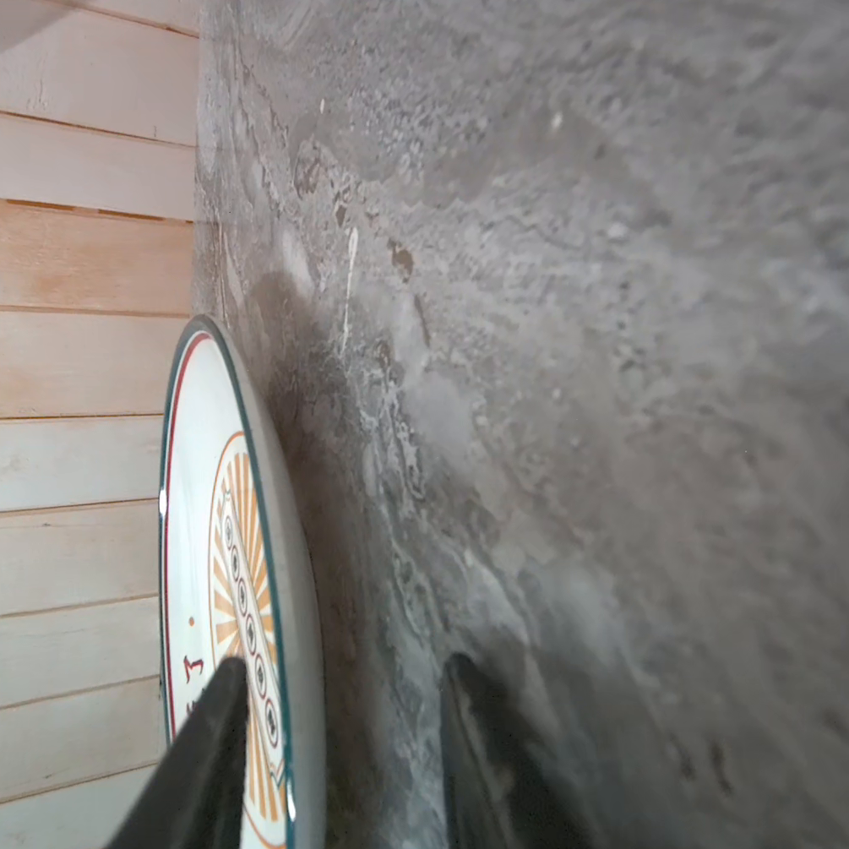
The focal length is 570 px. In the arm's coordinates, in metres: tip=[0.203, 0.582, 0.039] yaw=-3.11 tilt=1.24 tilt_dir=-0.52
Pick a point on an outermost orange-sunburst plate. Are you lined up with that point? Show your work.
Outermost orange-sunburst plate: at (237, 575)
Where the gripper would land if lowered straight down: (439, 665)
Offset right in the picture ≈ -0.125 m
Offset up in the picture ≈ -0.017 m (as if seen from straight overhead; perspective puts the point's pixel above the landing spot)
Picture right, in the arm's axes = (cos(yaw), sin(yaw)) = (cos(-3.11), sin(-3.11)) = (-1.000, -0.032)
Picture up, in the arm's axes = (-sin(yaw), cos(yaw)) = (0.032, -1.000)
Move = offset right × picture right + offset up × picture up = -0.125 × (-1.000, -0.032) + (-0.017) × (0.032, -1.000) = (0.124, 0.021) m
Target = tip + move = (0.203, 0.582) + (0.124, 0.021) = (0.327, 0.603) m
Length of the move = √(0.124² + 0.021²) = 0.126 m
Lined up (within 0.02 m)? 0.126 ≥ 0.02, so no
